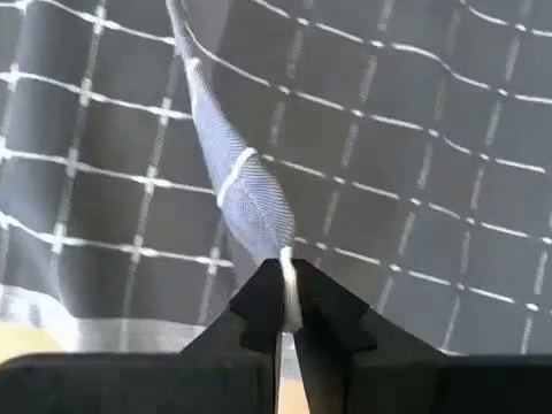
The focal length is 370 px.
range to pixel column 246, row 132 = 17.0 centimetres
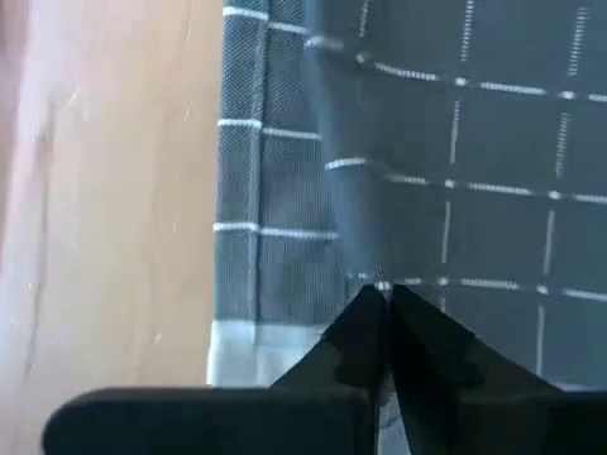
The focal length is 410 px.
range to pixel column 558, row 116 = 11.4 centimetres
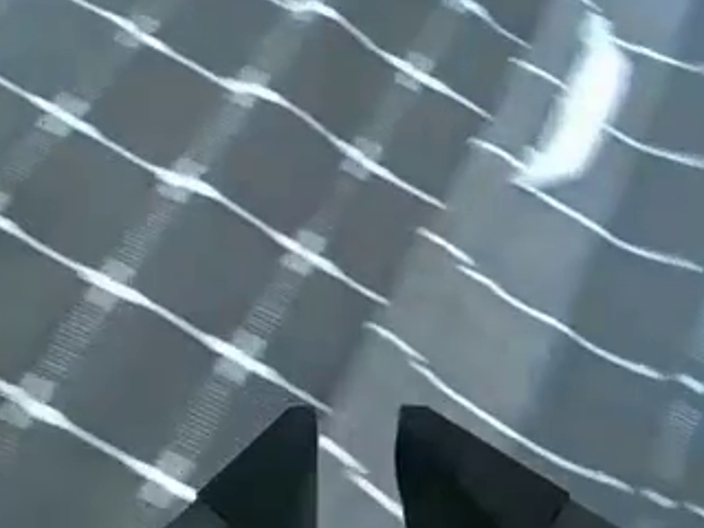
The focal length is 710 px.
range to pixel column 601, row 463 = 17.8 centimetres
